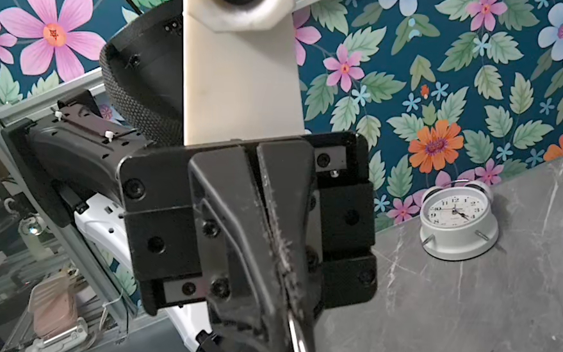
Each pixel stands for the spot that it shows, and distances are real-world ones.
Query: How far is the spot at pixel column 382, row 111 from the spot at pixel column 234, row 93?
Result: about 24.4 inches
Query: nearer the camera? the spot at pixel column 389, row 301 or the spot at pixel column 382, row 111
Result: the spot at pixel column 389, row 301
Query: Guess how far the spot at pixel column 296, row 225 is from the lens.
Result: about 4.9 inches
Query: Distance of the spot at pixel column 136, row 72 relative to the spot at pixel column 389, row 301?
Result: about 19.3 inches
